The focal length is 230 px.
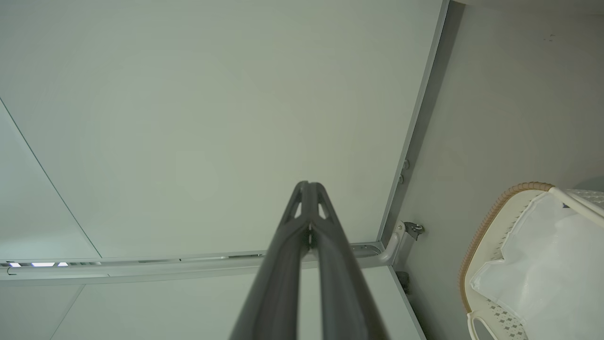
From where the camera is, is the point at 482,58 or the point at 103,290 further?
the point at 103,290

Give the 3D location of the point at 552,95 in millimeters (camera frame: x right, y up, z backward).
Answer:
(449, 132, -393)

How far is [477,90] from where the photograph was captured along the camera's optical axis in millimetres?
557

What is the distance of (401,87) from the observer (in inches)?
26.09

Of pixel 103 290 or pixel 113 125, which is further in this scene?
pixel 103 290

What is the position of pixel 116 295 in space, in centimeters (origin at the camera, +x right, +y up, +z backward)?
(-61.6, -42.0, -74.6)

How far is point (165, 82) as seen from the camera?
0.599 m

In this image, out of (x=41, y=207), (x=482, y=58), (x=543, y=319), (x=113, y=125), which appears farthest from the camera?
(x=41, y=207)

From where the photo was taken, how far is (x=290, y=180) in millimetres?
798

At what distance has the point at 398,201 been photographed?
3.124 feet

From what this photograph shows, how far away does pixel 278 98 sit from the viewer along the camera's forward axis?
65.3cm

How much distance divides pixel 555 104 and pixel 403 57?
345 mm

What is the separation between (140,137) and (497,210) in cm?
84.9

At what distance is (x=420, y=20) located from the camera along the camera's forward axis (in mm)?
576

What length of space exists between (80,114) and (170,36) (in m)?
0.340

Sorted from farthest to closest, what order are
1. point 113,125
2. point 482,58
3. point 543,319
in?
point 113,125 > point 482,58 > point 543,319

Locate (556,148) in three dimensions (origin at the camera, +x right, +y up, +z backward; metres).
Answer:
(0.452, 0.037, -0.391)

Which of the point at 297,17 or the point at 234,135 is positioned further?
the point at 234,135

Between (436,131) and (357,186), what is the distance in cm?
30.7

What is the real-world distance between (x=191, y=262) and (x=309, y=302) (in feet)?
1.574

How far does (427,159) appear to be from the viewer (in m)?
0.768

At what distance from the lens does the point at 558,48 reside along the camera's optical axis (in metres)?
0.378

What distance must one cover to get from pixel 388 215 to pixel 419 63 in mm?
568
